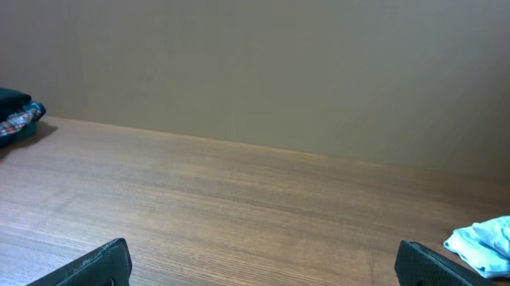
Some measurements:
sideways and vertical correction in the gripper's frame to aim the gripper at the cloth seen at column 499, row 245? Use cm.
It's 27.6 cm right and 16.9 cm down.
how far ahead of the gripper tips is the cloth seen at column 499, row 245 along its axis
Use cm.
That'd be 18.5 cm.
